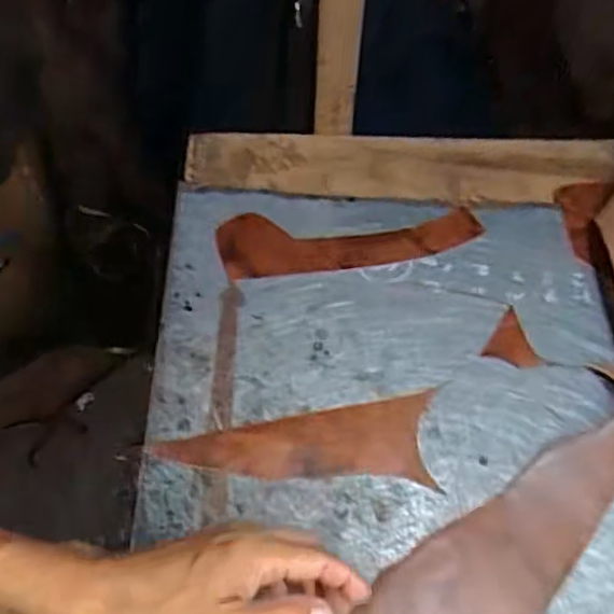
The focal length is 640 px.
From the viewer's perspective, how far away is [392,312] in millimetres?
530

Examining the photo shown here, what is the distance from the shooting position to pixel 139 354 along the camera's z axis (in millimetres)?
1458

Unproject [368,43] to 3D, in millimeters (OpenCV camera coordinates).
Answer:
(129, -550, 1334)

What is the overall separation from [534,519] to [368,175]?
34.3 centimetres

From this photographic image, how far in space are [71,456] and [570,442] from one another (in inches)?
46.16

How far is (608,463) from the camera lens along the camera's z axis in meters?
0.460

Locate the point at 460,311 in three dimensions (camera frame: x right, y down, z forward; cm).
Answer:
(12.9, 0.4, 53.6)

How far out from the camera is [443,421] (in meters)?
0.484

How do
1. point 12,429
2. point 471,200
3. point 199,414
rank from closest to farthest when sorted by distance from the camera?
point 199,414, point 471,200, point 12,429

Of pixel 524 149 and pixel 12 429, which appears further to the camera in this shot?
pixel 12 429

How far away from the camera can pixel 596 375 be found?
0.507 meters

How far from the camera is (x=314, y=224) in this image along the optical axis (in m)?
0.566

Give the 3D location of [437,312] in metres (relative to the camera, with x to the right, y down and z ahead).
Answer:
(0.110, 0.005, 0.534)

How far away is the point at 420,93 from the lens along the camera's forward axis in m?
1.494

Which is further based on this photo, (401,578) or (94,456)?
(94,456)

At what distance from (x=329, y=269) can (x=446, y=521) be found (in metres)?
0.223

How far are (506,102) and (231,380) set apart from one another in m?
1.258

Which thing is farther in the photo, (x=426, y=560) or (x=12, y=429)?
(x=12, y=429)

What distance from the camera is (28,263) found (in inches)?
52.22

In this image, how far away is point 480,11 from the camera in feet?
4.304

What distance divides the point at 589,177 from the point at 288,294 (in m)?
0.333

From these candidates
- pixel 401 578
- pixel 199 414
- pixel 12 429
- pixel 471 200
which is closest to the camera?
pixel 401 578

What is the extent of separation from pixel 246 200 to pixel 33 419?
1.044 metres
